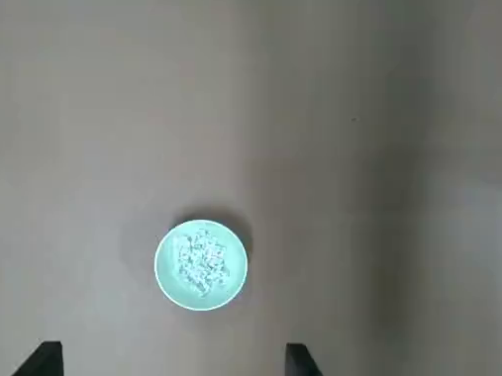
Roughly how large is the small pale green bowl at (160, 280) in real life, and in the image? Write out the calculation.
Actual span ≈ 13.8 cm
Edges: (154, 265), (248, 265)
Span in pixels = 248 − 154 = 94 px
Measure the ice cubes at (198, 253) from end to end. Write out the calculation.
Actual span ≈ 9.8 cm
Edges: (195, 231), (206, 294)
Span in pixels = √((206 − 195)² + (294 − 231)²) = 64 px
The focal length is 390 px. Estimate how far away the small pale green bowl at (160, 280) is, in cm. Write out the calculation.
Depth = focal length × actual span ÷ span in pixels = 390 × 13.8 ÷ 94 = 57.3 cm
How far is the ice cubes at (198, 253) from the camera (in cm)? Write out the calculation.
Depth = focal length × actual span ÷ span in pixels = 390 × 9.8 ÷ 64 = 59.7 cm
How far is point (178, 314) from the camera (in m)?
0.62
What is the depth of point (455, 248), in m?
0.60
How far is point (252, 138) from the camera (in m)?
0.59
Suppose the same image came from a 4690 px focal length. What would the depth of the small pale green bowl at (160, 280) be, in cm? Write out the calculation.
Depth = focal length × actual span ÷ span in pixels = 4690 × 13.8 ÷ 94 = 688.5 cm
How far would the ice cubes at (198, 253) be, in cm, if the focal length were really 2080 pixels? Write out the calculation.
Depth = focal length × actual span ÷ span in pixels = 2080 × 9.8 ÷ 64 = 318.5 cm
